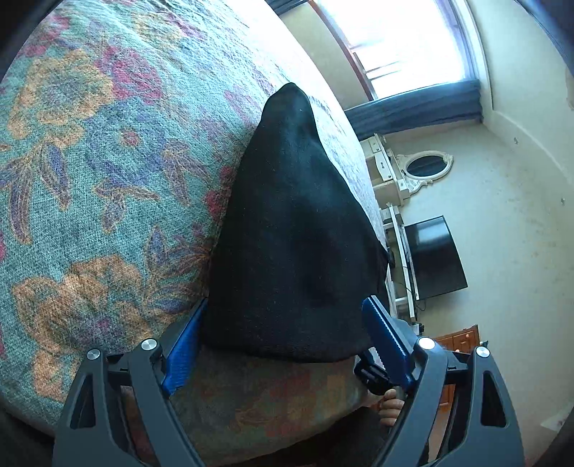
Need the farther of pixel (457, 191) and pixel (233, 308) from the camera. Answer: pixel (457, 191)
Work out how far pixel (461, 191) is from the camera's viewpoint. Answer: ~2.05 metres
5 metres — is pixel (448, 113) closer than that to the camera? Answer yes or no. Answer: yes
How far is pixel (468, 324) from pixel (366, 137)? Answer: ~2.79 metres
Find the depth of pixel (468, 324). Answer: ~1.41 metres
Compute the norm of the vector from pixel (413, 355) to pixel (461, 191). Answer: ~2.96 metres
